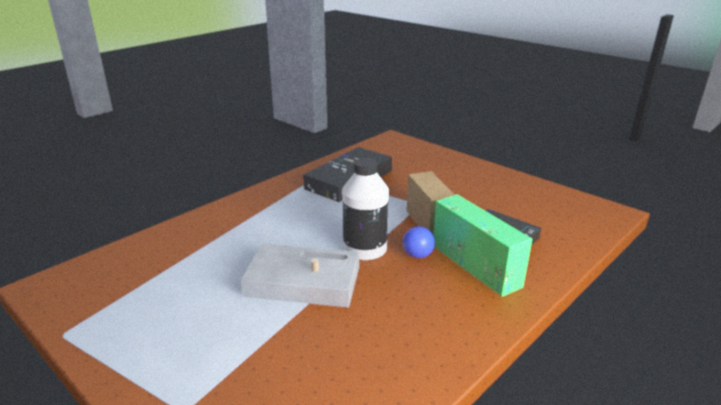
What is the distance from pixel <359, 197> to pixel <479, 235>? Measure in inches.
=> 6.3
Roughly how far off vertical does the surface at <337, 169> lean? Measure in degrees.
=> 90
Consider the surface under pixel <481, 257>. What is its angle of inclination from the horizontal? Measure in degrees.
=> 90
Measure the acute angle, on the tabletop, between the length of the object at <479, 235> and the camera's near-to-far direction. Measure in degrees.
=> 32
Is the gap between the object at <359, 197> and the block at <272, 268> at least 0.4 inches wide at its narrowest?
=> Yes
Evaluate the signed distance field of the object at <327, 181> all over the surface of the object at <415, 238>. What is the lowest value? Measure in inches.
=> 6.6
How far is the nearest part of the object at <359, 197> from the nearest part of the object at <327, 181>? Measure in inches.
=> 4.3
